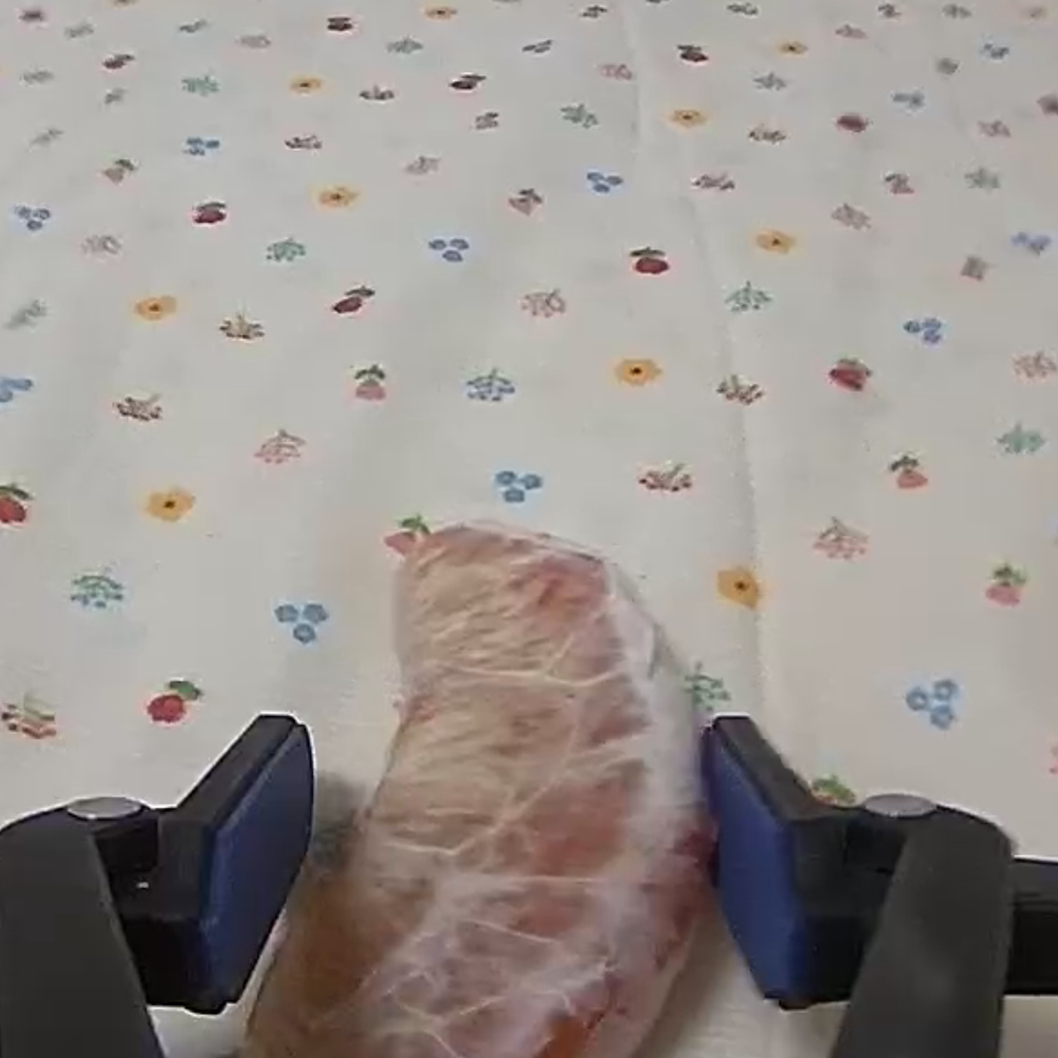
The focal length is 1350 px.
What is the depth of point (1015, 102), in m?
0.299
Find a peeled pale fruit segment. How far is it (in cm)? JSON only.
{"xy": [484, 953], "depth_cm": 11.5}
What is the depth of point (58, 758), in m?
0.170
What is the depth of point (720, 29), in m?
0.323
